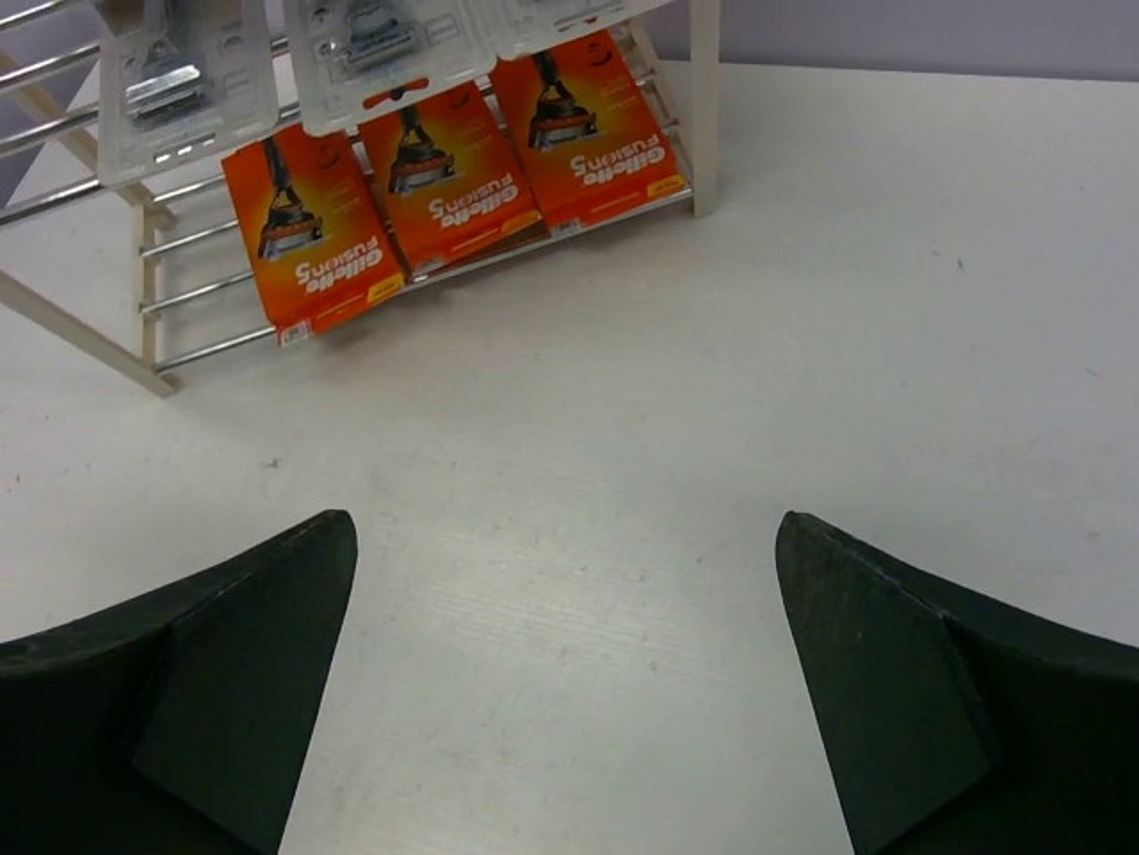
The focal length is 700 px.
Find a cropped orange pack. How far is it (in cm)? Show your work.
Pixel: (456, 195)
Edge pixels: (383, 203), (511, 150)
Size in the image = √((511 − 383)² + (203 − 150)²) = 139 px
Actual size ≈ 10.0 cm
Depth = focal length × actual size / size in the image = 700 × 10.0 / 139 = 50.4 cm
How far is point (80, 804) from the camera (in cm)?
6.8
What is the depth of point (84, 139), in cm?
52.1
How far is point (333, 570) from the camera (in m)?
0.137
